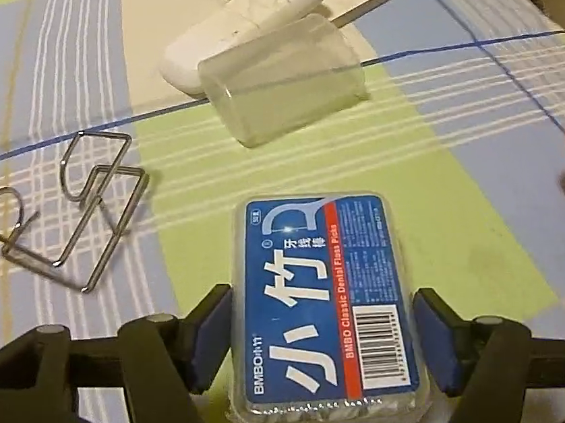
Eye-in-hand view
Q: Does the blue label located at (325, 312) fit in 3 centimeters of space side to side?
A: No.
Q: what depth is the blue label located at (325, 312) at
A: 14.1 centimeters.
